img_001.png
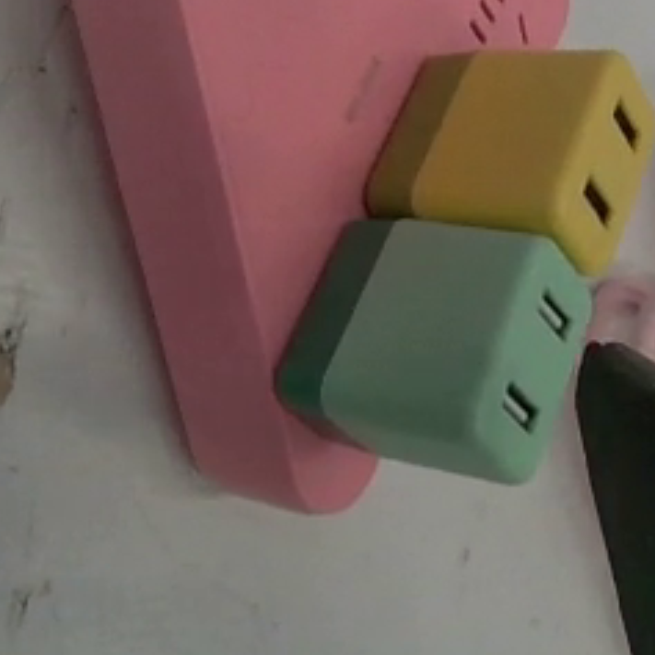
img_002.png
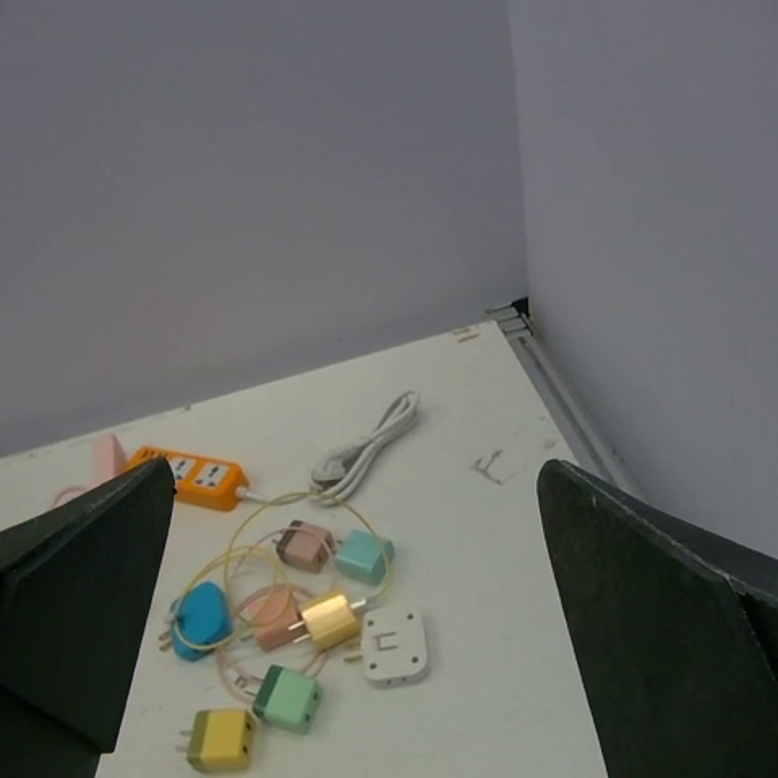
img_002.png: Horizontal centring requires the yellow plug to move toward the right.
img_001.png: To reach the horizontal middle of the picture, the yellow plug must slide left.
